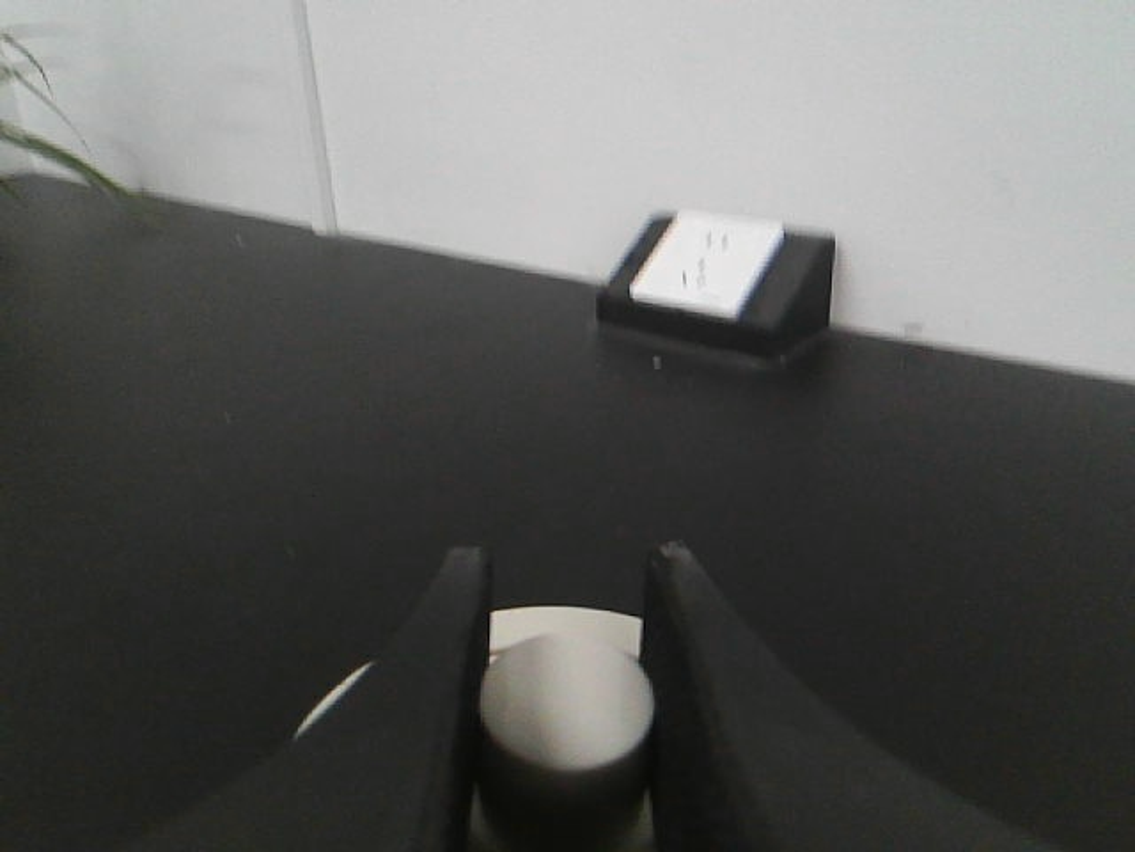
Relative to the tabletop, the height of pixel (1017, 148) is 5.1 inches.
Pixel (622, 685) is 6.1 inches above the tabletop.
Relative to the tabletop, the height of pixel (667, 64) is 6.9 inches.
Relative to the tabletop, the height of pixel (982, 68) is 6.9 inches.
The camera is 9.0 inches above the tabletop.
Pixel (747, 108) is 5.8 inches above the tabletop.
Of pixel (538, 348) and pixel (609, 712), pixel (538, 348) is lower.
